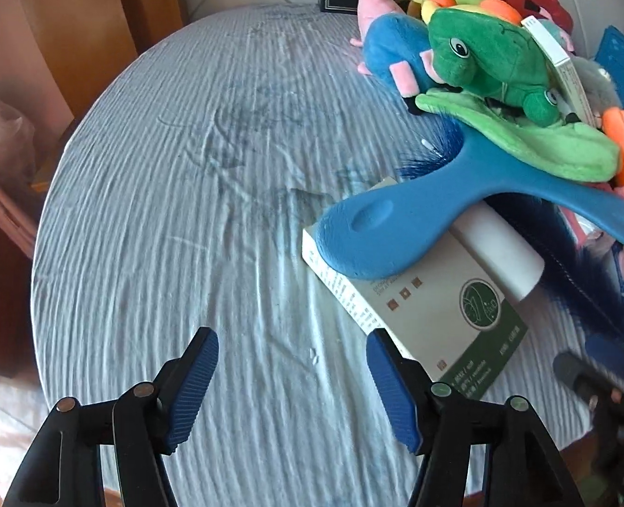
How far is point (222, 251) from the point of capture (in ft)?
0.645

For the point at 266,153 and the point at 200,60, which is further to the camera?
the point at 200,60

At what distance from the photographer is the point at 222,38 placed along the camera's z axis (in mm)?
388

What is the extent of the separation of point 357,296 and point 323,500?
12.8 cm

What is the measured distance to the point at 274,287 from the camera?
7.32 inches

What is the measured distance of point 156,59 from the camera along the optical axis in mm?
357

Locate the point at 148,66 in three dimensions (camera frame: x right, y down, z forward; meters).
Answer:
(-0.267, -0.317, 0.346)

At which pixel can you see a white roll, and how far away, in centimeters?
[503,251], 15.6 centimeters

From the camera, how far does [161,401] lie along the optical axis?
0.067 m

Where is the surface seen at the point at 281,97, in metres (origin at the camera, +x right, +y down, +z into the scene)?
(-0.032, -0.176, 0.288)

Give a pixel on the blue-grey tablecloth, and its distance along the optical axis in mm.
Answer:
(205, 171), 231 mm

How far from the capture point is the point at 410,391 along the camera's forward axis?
75 mm

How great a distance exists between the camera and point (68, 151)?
0.252 meters

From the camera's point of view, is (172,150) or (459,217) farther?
(172,150)

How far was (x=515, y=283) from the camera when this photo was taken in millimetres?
151

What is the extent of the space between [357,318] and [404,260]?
0.163 ft

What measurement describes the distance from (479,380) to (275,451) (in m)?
0.123

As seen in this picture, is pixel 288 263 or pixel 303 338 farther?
pixel 288 263

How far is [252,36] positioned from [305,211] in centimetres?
40.0
